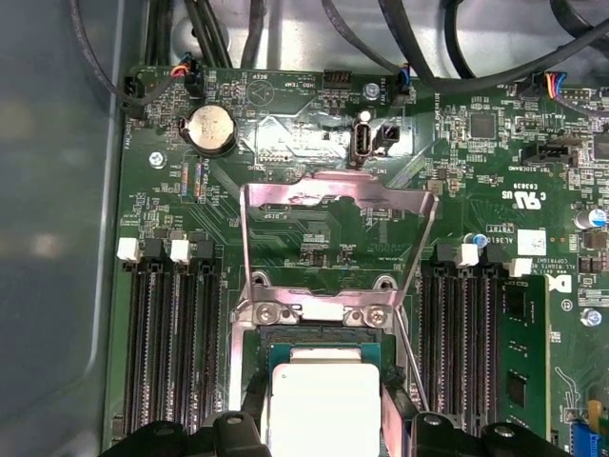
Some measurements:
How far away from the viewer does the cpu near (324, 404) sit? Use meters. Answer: Estimated at 0.142 m.
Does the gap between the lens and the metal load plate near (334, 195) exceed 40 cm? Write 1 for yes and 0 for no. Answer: 0
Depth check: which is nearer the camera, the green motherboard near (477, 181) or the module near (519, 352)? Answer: The module, by the look of it.
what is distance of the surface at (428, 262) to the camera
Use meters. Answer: I'd estimate 0.167 m.
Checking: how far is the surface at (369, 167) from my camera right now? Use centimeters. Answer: Depth: 17.1 cm.
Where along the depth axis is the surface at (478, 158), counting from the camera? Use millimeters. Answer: 173 mm from the camera.
